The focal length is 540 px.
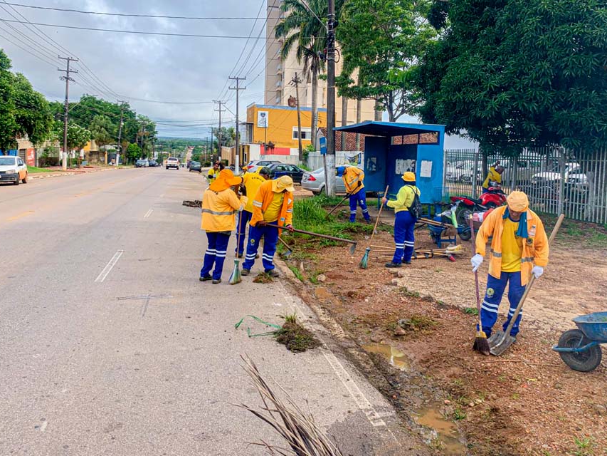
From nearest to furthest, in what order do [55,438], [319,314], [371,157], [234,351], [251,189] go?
[55,438] → [234,351] → [319,314] → [251,189] → [371,157]

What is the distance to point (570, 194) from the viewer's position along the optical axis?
1533 cm

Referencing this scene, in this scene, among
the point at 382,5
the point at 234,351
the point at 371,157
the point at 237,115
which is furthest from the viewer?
the point at 237,115

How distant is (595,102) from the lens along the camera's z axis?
12.5m

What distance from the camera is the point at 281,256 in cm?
1124

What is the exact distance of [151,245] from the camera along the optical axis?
1107 centimetres

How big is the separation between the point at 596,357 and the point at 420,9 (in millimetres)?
20821

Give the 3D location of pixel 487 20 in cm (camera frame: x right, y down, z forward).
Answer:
(516, -581, 1512)

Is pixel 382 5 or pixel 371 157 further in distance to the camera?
pixel 382 5

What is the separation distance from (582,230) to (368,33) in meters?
14.0

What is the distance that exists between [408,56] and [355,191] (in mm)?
11492

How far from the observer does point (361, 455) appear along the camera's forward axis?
12.1 feet

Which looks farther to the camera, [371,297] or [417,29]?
[417,29]

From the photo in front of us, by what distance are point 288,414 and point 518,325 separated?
12.9 feet

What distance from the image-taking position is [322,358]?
545 cm

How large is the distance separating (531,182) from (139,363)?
14.8 m

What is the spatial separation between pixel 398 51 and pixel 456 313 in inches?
743

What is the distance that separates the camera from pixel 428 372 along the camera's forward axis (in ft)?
17.3

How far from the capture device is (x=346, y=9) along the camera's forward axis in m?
26.8

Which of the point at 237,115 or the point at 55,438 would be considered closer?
the point at 55,438

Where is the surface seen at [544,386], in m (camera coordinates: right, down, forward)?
(2.15, 1.41, 4.82)

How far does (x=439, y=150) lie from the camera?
1491cm

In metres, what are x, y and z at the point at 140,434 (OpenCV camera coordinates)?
(-1.13, 1.43, 3.76)
